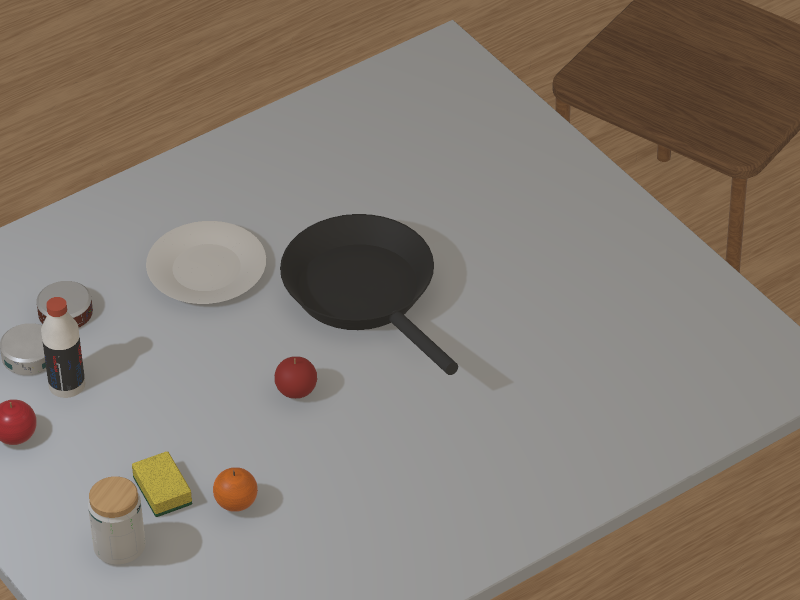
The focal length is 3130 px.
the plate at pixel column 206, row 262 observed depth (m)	4.95
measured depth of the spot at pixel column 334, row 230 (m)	4.96
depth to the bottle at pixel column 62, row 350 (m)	4.68
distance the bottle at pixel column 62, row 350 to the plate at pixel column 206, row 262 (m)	0.36
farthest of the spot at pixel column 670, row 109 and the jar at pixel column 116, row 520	spot at pixel column 670, row 109
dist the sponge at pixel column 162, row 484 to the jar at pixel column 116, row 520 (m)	0.15
